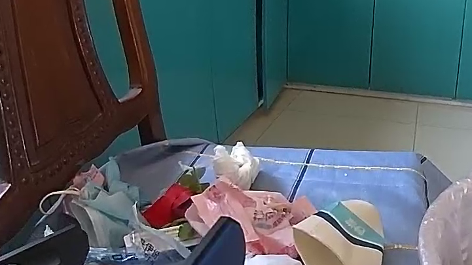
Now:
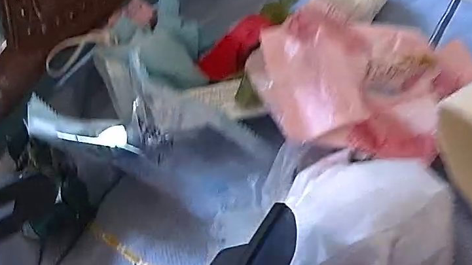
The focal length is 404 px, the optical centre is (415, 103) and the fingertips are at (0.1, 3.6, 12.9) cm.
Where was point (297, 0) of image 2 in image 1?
[203, 174]
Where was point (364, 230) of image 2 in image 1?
out of view
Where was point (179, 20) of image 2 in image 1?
[125, 184]
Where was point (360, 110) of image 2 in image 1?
[254, 235]
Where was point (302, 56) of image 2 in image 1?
[218, 209]
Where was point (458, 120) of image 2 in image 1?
[302, 235]
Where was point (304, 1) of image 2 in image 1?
[211, 176]
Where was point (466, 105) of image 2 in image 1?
[305, 227]
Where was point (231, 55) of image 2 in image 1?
[167, 209]
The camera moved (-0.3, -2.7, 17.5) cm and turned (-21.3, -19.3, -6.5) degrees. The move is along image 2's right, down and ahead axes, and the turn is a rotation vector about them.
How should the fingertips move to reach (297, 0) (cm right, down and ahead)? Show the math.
In image 1: (203, 174)
Lens distortion: too large to triangulate
Depth ≈ 28.5 cm
Right of the camera ≈ -8.8 cm
Down from the camera ≈ -7.7 cm
Offset = (right, down, depth) - fingertips = (-8.8, -7.7, 28.5) - (0.1, 3.6, 12.9) = (-8.9, -11.3, 15.6) cm
Is that point where the fingertips would close? no
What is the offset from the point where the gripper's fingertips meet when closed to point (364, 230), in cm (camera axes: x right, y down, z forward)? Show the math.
In image 1: out of view, so can't triangulate
Depth ≈ 12.3 cm
Right of the camera = (x - centre x) · depth / focal length = (364 - 415) · 12.3 / 404 = -1.6 cm
Down from the camera = (y - centre y) · depth / focal length = (230 - 103) · 12.3 / 404 = 3.9 cm
Offset = (right, down, depth) - fingertips = (-1.6, 3.9, 12.3) - (0.1, 3.6, 12.9) = (-1.7, 0.3, -0.6) cm
Is that point where the fingertips would close? yes
